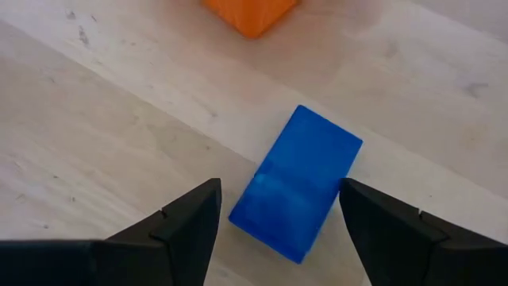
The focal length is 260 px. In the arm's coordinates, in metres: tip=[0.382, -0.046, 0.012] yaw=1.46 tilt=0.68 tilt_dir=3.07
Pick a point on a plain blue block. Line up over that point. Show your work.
Plain blue block: pixel (302, 182)
Where the gripper would land: (280, 188)
Offset right in the image ≈ 0.009 m
Offset up in the image ≈ 0.003 m
Image right, in the arm's axes = (cos(yaw), sin(yaw)) = (cos(1.46), sin(1.46)) = (0.111, 0.994)
Image up, in the arm's axes = (-sin(yaw), cos(yaw)) = (-0.994, 0.111)
Move = offset right * image right + offset up * image up = 0.009 * (0.111, 0.994) + 0.003 * (-0.994, 0.111) = (-0.002, 0.009) m
Goal = tip + move = (0.382, -0.046) + (-0.002, 0.009) = (0.380, -0.037) m
Length of the move = sqrt((-0.002)^2 + 0.009^2) = 0.009 m
Lined up before the move (within 0.02 m)? 0.009 < 0.02, so yes
